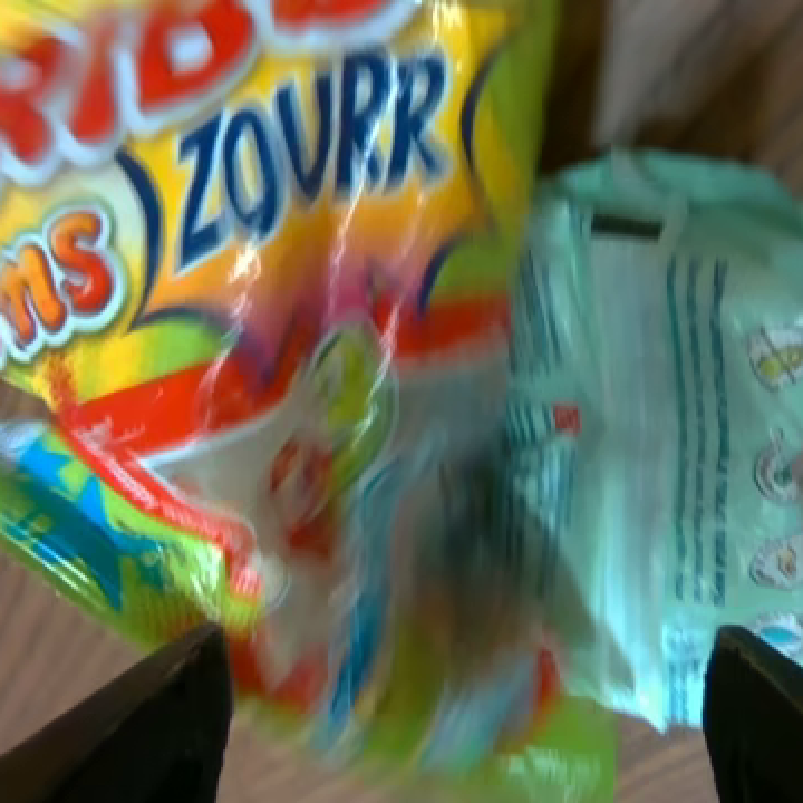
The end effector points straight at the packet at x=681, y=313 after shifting 3.2 cm right and 3.8 cm up.
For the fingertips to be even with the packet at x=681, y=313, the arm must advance 3.2 cm.
